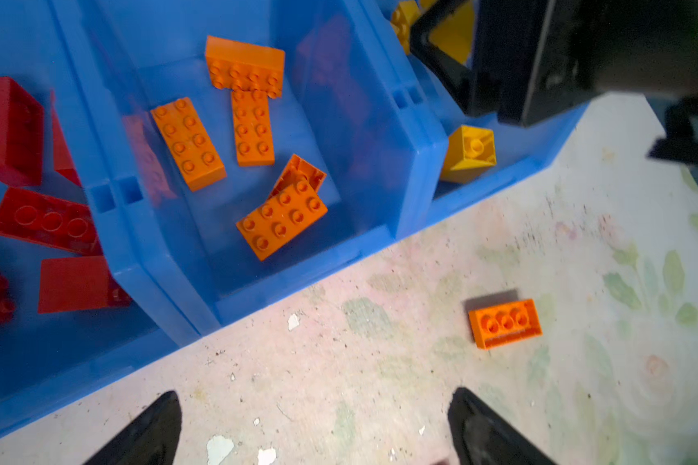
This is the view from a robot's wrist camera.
Where is the orange brick near (178, 121) left-right relative to the gripper fingers, and how far?

left by 11.0 cm

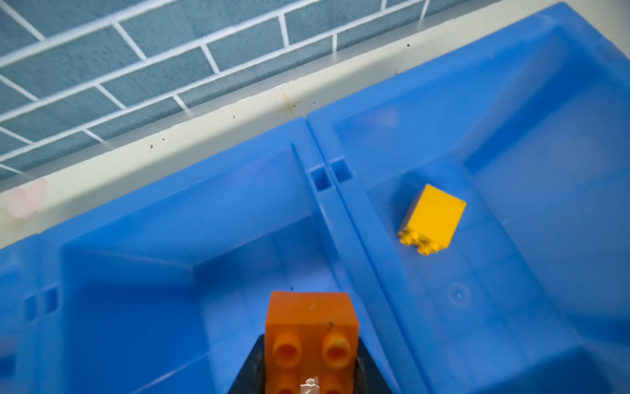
Where is the yellow brick near (434, 215) left-right relative to the gripper fingers, and how far?

right by 9.5 cm

